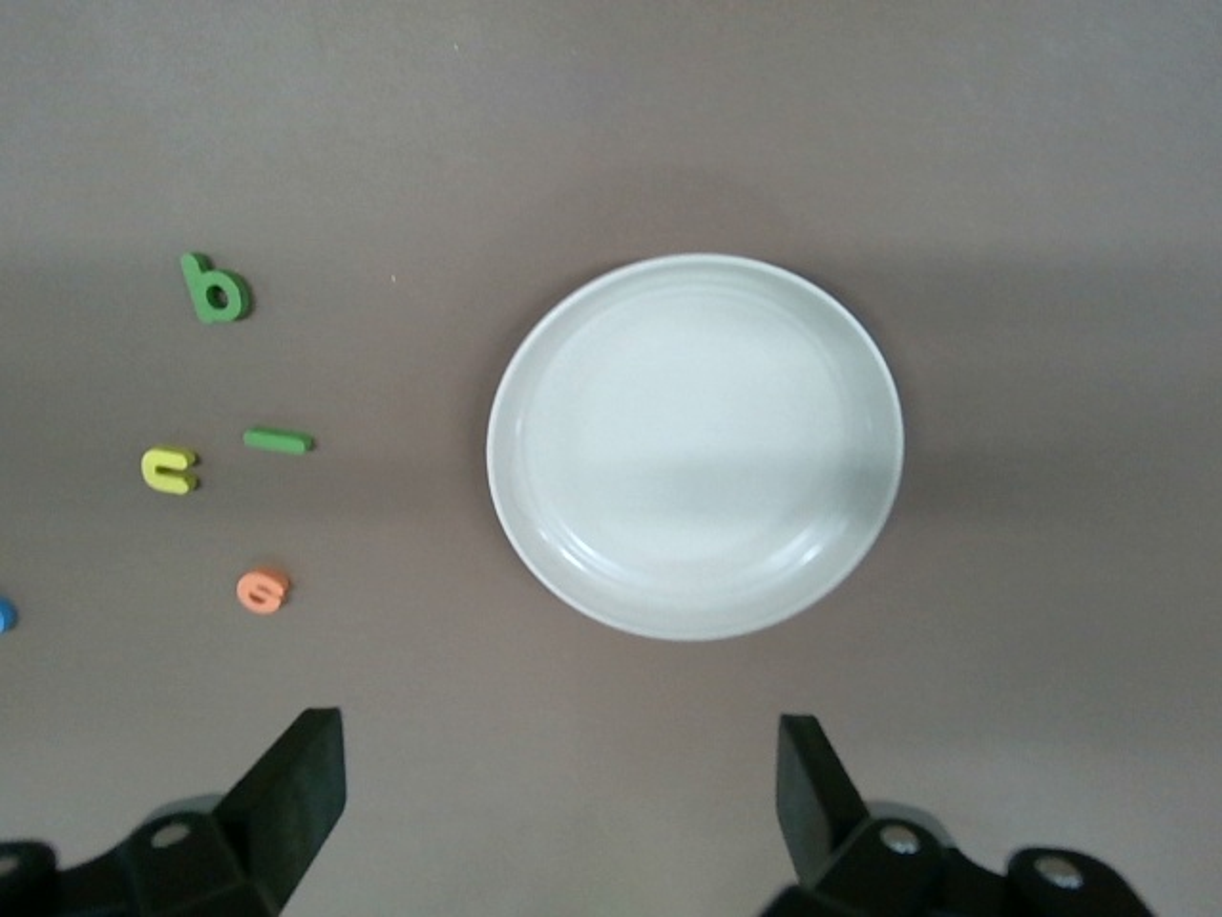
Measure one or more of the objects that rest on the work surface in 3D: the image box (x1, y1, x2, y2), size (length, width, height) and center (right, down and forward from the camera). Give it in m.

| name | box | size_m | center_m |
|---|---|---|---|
| white plate | [487, 254, 903, 640] | [0.194, 0.192, 0.022] | [0.040, 0.000, 0.367] |

